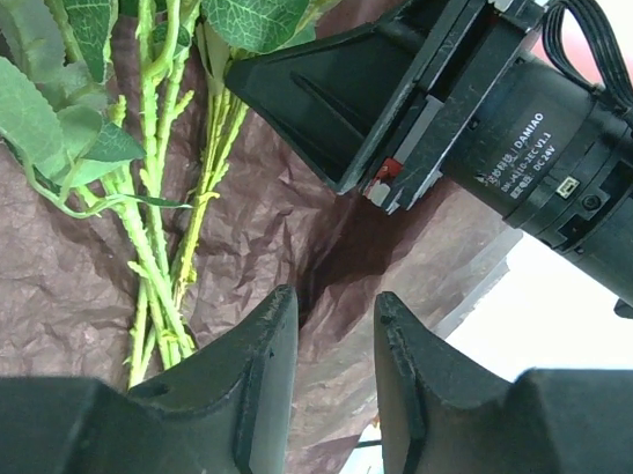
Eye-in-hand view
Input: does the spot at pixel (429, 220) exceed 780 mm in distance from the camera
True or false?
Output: False
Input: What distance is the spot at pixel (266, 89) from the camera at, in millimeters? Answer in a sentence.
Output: In this image, the depth of the spot at pixel (266, 89) is roughly 213 mm.
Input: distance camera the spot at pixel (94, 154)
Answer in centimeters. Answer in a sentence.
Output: The range from the camera to the spot at pixel (94, 154) is 14.3 cm.
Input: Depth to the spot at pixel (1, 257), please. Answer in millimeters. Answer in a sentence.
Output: Relative to the camera, the spot at pixel (1, 257) sits at a depth of 190 mm.
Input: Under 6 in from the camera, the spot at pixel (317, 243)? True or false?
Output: False
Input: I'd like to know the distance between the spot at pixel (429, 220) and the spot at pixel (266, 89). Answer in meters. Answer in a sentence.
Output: The estimated distance from the spot at pixel (266, 89) to the spot at pixel (429, 220) is 0.149 m.
